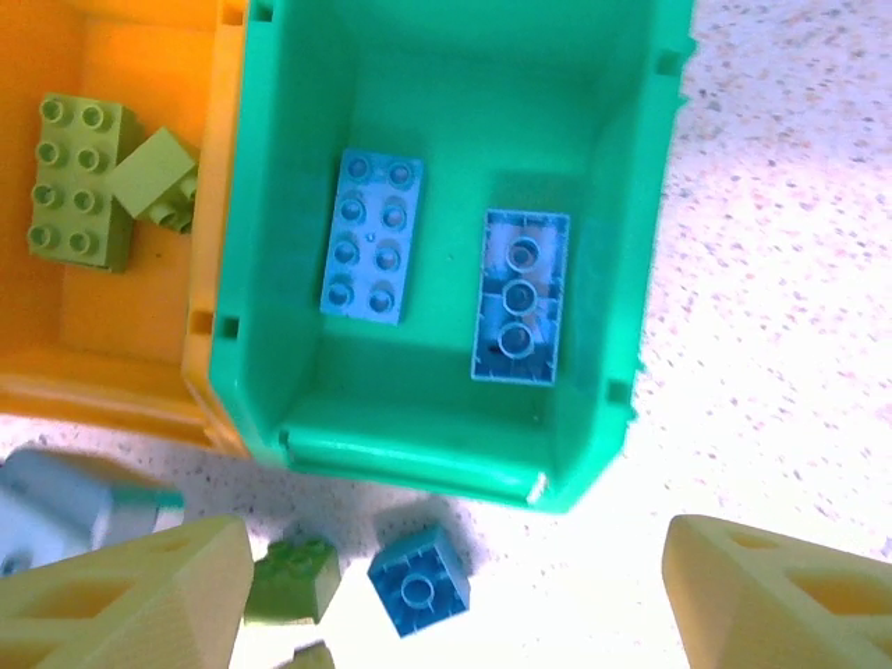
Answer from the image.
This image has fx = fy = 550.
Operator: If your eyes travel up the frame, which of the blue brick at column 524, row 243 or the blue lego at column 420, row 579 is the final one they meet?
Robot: The blue brick.
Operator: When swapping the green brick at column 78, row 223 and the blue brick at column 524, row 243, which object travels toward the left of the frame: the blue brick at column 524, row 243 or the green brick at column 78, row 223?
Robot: The blue brick.
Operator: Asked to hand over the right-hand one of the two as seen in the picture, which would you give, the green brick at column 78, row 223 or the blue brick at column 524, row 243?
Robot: The blue brick.
